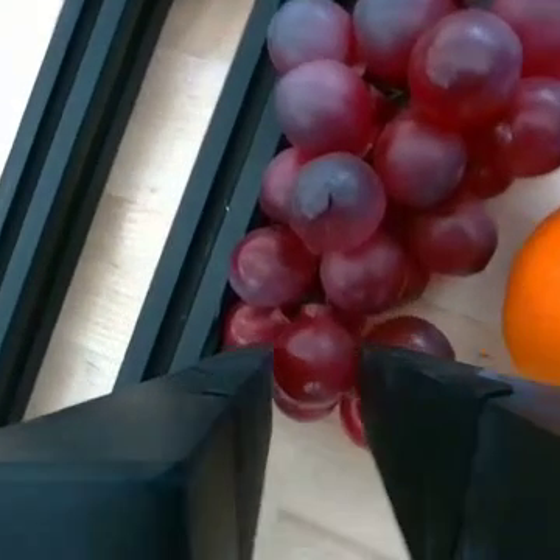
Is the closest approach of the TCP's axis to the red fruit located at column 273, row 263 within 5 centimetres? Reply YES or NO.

YES

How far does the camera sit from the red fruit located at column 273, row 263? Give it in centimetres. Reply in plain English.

From the viewpoint of this photo, the red fruit located at column 273, row 263 is 10.2 centimetres away.

